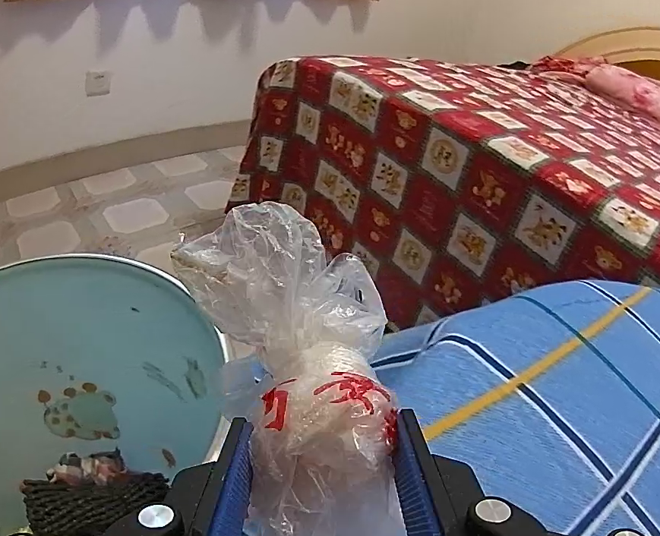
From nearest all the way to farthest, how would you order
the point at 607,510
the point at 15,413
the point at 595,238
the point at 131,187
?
the point at 607,510, the point at 15,413, the point at 595,238, the point at 131,187

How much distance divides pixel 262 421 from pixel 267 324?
0.03 metres

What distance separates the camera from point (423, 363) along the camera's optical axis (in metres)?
0.24

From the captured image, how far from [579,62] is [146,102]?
1910 mm

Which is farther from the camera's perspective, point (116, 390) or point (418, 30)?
point (418, 30)

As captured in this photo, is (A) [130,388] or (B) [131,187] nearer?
(A) [130,388]

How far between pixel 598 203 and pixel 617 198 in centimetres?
5.0

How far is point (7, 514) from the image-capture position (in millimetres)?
272

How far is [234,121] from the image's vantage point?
1.90 metres

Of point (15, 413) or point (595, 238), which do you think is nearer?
point (15, 413)

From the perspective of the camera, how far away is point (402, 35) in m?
2.21

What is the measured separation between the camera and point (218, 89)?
5.796ft

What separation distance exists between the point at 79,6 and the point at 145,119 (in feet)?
1.75

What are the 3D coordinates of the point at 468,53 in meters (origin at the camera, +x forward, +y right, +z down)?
(2.612, 0.853, -1.340)

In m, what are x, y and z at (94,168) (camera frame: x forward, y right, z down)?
(1.579, -0.874, -0.387)

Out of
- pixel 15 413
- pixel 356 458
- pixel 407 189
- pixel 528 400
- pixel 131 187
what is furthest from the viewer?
pixel 131 187

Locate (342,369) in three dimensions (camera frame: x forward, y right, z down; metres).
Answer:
(0.122, 0.003, 0.027)

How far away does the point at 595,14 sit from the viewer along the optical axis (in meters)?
1.98

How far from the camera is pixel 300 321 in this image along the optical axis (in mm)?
133

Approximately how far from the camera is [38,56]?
121.3 cm

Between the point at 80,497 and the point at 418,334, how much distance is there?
0.27m

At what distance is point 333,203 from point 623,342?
2.422 feet

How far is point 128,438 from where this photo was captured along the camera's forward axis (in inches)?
14.15
